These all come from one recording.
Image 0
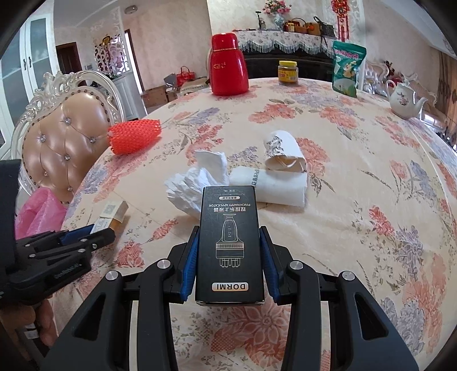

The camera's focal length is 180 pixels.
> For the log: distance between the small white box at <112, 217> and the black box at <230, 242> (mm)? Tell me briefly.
Around 162 mm.
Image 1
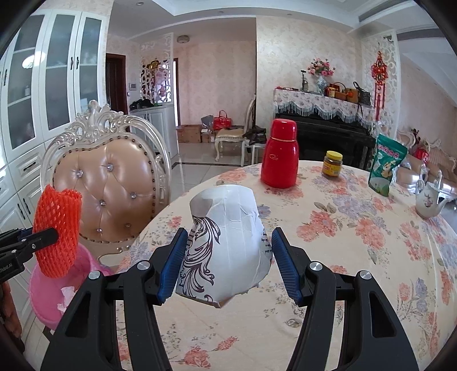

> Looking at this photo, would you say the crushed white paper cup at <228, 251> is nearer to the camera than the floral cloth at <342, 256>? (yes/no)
Yes
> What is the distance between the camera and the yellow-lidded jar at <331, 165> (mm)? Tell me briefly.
Maybe 655 mm.
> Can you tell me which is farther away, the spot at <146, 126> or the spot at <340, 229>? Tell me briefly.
The spot at <146, 126> is further.
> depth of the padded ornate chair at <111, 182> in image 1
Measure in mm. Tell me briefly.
490 mm, roughly.
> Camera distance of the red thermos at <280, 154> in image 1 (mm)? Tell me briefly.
Estimated at 565 mm.
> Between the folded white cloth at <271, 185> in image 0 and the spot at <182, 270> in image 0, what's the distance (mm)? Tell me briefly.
Around 143 mm, point to point.
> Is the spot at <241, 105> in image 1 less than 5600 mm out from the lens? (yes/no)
Yes
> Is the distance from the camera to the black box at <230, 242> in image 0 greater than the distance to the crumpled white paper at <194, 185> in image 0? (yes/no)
No
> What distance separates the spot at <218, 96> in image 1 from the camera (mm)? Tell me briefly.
Roughly 3597 mm.
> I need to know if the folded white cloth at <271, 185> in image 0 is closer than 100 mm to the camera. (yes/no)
No
